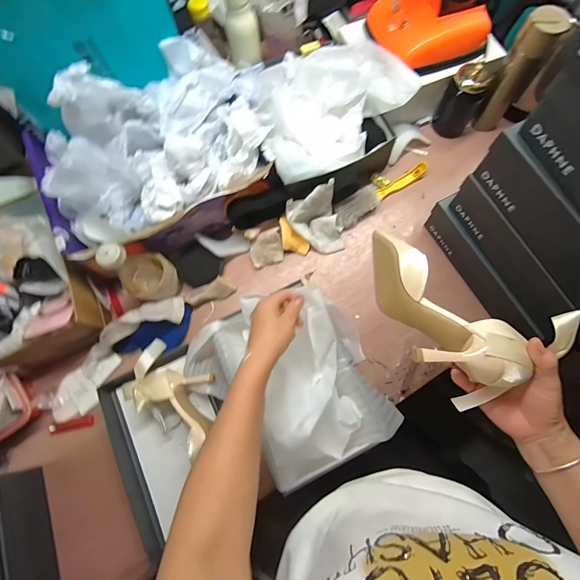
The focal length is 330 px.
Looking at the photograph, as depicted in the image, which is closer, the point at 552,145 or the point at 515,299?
the point at 552,145

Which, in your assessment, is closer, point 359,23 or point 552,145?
point 552,145

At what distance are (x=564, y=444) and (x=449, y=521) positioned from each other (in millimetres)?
154

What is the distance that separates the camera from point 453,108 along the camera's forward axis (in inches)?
26.81

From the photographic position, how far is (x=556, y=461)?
0.338 m

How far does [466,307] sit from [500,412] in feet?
1.088

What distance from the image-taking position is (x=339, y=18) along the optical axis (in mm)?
782

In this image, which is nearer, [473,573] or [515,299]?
[473,573]

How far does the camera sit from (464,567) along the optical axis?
232mm

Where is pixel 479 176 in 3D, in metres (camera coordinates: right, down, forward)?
(0.297, -0.178, 0.495)

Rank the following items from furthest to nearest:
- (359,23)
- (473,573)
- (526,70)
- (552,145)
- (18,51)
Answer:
(359,23) > (526,70) > (18,51) > (552,145) > (473,573)

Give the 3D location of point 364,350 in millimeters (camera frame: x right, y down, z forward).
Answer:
(148, 117, 636)

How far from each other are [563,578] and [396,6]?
863 millimetres

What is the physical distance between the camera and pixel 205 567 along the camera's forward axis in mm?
294

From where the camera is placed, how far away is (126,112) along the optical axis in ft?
2.035

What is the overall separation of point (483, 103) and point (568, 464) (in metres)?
0.709

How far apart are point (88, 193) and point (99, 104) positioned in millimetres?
154

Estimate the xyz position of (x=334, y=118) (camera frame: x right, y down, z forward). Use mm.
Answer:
(93, -347, 652)

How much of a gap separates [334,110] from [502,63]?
33.9 centimetres

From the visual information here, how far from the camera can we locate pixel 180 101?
1.959ft

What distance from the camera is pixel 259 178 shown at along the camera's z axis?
597 mm

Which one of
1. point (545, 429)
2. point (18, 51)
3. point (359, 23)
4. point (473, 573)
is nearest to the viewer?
point (473, 573)

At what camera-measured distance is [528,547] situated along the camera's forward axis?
0.243 m
